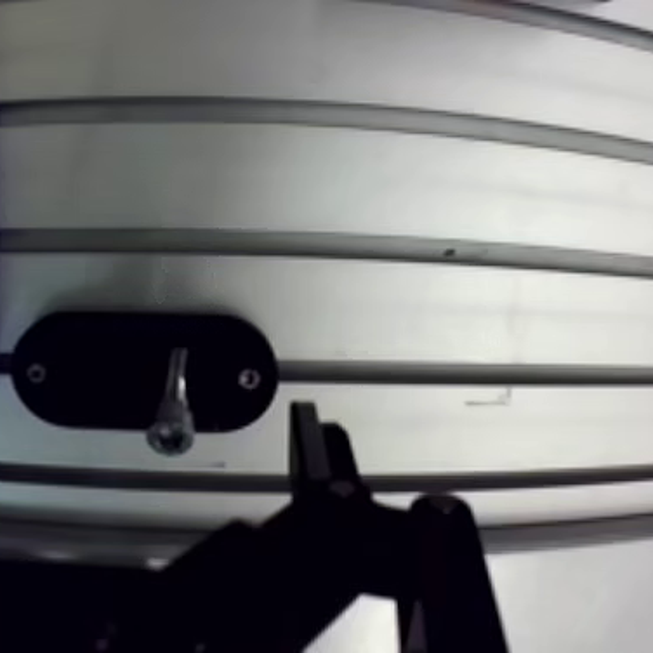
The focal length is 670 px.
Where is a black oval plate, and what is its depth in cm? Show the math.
Position in the image: (91, 356)
Endpoints: (13, 368), (276, 375)
Size in pixels = sqrt((276 - 13)^2 + (375 - 368)^2) = 263 px
True size: about 10.3 cm
Depth = focal length * true size / size in pixels = 670 * 10.3 / 263 = 26.2 cm
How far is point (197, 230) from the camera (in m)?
0.249
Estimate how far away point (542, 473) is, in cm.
28.1
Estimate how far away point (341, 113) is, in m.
0.240
